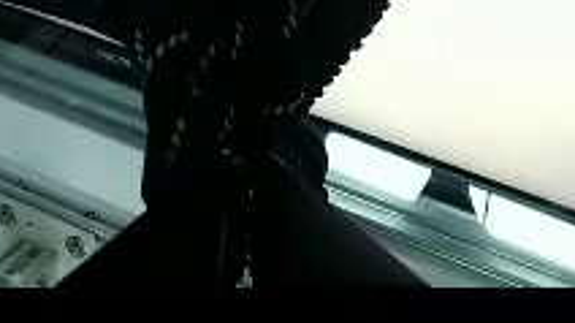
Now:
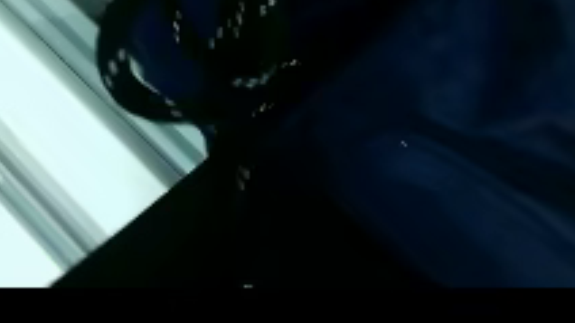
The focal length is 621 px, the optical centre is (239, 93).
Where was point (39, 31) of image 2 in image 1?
out of view
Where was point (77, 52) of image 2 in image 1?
out of view
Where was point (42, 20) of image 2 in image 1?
out of view
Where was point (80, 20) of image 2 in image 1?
out of view
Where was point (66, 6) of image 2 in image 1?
out of view
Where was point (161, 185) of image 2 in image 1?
out of view
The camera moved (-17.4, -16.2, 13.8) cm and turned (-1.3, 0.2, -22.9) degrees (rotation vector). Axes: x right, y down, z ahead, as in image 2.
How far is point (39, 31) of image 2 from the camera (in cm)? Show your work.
Match in image 1: out of view, so can't triangulate
Estimated depth ≈ 47.8 cm
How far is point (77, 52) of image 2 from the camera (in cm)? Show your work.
Match in image 1: out of view, so can't triangulate
Estimated depth ≈ 46.4 cm
